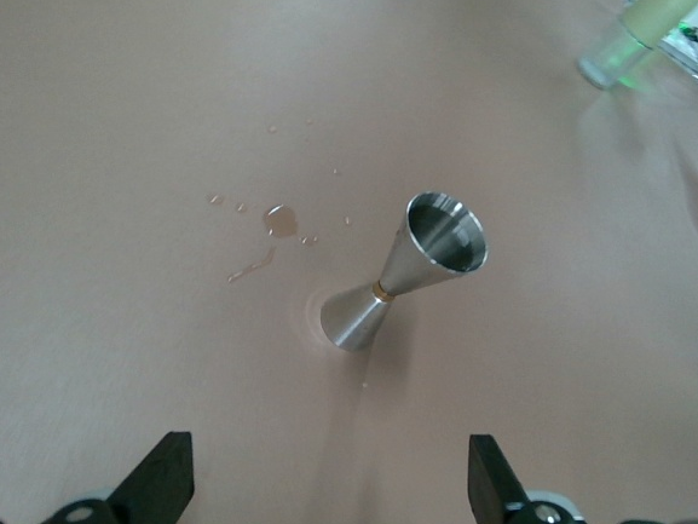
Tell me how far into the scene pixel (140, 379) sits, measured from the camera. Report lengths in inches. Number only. 9.6
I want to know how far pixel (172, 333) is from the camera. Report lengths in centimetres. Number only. 26.1
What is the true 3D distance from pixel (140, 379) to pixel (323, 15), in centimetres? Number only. 40.1
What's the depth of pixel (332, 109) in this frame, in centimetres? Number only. 41.4
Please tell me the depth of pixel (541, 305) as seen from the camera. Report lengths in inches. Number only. 16.3
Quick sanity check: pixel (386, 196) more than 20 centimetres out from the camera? yep
